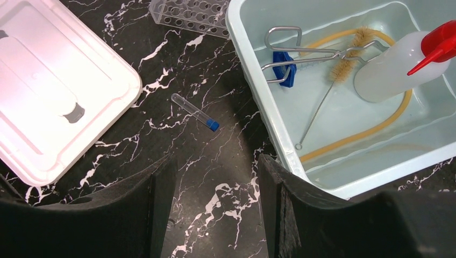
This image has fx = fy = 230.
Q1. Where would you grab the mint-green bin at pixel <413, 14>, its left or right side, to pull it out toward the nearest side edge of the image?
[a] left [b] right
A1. [b]

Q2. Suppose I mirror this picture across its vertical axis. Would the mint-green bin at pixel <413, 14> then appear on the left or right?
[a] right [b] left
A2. [b]

